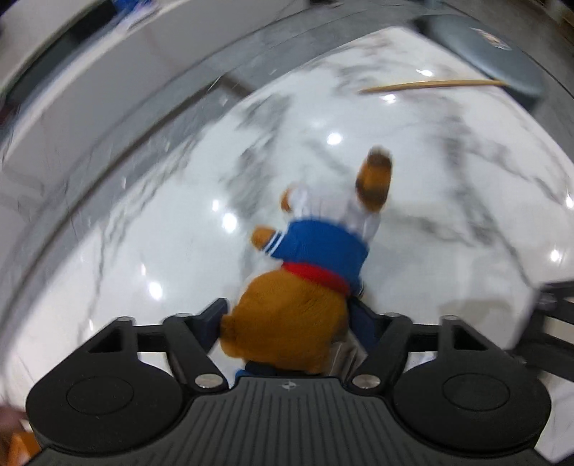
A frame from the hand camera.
Judging by eye, the marble tabletop @ x=161, y=233 is 8.0 inches from the camera.
Judging by eye, the plush bear @ x=298, y=287 is 4.5 inches from the camera.
Judging by eye, point x=467, y=272 is 6.5 inches from the camera.
Judging by eye, point x=493, y=99 is 8.3 inches from the camera.
